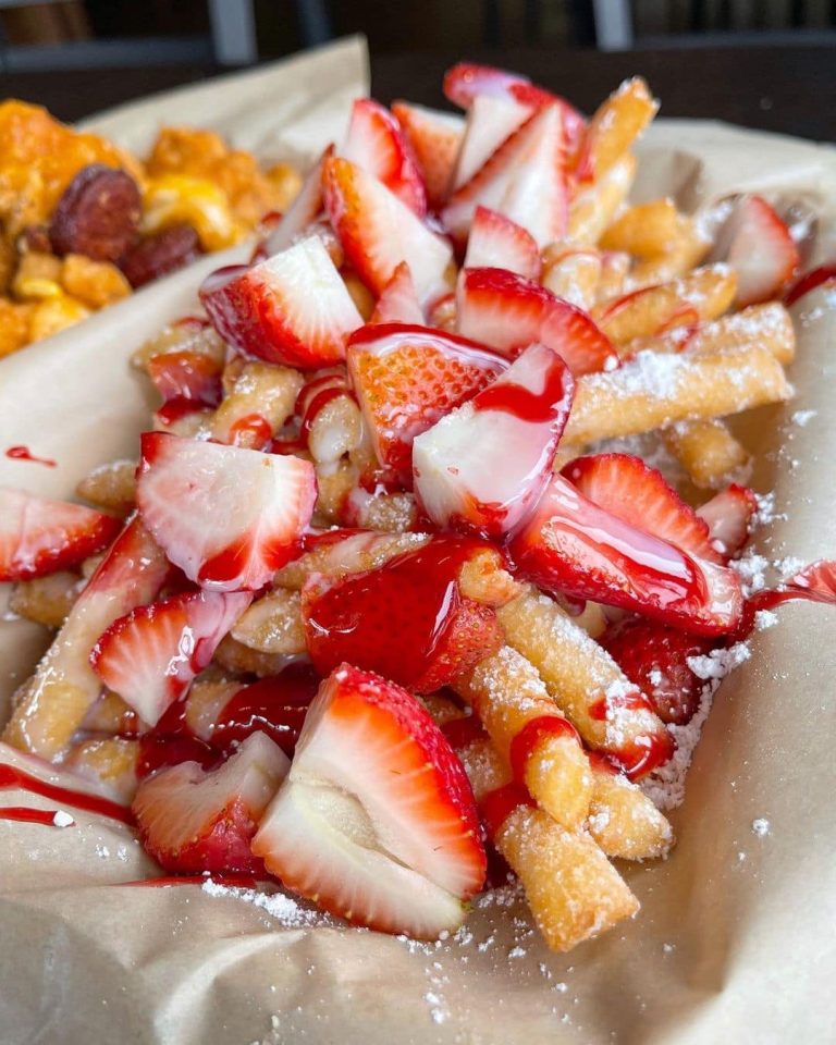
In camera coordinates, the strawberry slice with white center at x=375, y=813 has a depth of 20 cm.
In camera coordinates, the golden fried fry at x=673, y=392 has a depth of 24 cm.
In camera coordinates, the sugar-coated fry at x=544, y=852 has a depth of 19 cm.
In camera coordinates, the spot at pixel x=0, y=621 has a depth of 26 cm.
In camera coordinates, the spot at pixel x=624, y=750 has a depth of 21 cm.
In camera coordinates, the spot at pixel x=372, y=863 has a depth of 20 cm.
